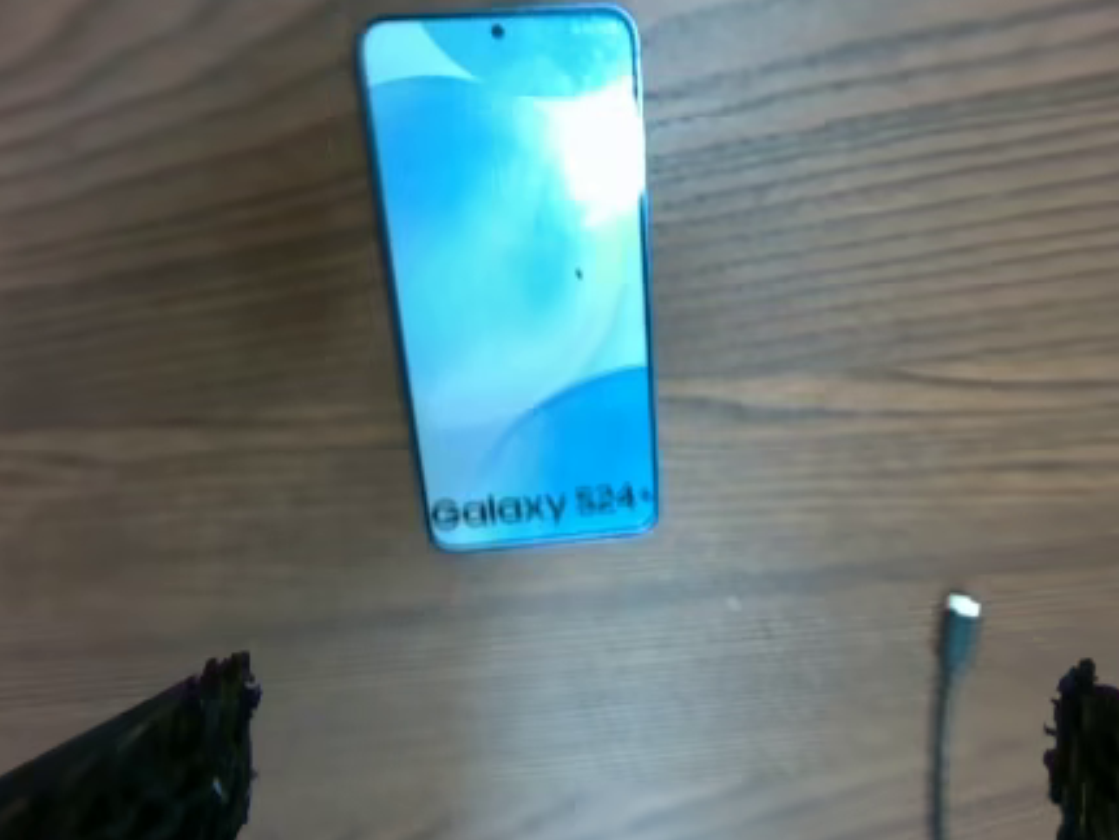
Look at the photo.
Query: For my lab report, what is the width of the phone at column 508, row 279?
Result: Around 2.9 in
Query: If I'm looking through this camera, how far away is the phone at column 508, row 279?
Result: Around 9.6 in
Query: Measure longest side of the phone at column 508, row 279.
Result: Around 6.1 in
